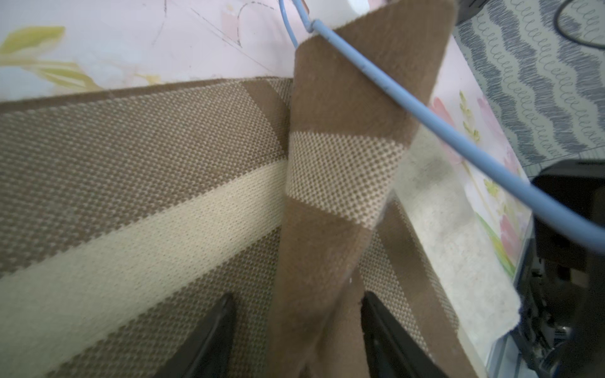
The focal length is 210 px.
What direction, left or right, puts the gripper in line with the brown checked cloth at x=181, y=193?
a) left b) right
a) left
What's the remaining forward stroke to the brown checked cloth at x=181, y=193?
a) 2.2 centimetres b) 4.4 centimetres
a) 2.2 centimetres
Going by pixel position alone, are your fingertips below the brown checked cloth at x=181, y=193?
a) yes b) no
a) yes
